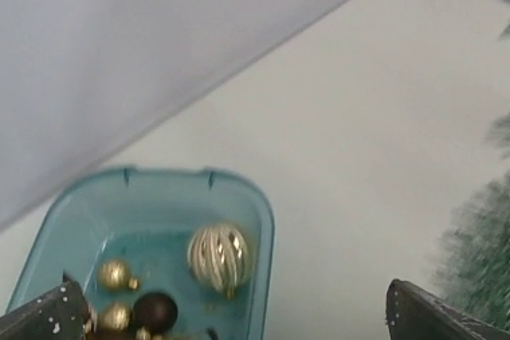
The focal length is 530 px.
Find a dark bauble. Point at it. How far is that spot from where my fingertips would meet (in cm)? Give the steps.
Where the fingertips would meet: pixel (232, 293), depth: about 14.9 cm
Dark bauble: pixel (156, 311), depth: about 53.7 cm
Ahead = object depth - fingertip depth = 53.7 - 14.9 = 38.8 cm
Right of the fingertips: about -8.3 cm
Down from the fingertips: about 6.4 cm
Straight-line distance = sqrt(ahead^2 + right^2 + down^2) = sqrt(38.8^2 + (-8.3)^2 + 6.4^2) = 40.2 cm
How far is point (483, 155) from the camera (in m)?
0.638
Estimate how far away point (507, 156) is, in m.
0.632
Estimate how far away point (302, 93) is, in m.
0.733
